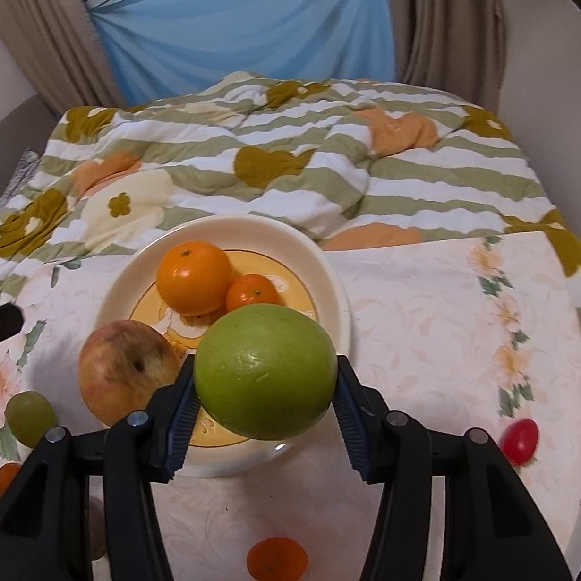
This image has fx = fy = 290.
open gripper how much for the green apple at 265,364 in centimetres? Number only.
5.0
How far are the green apple at 265,364 and the striped quilt at 360,164 from each other in centimetres? Number only.
58.5
checking depth order, the striped quilt at 360,164 or the green apple at 265,364 nearer the camera?
green apple
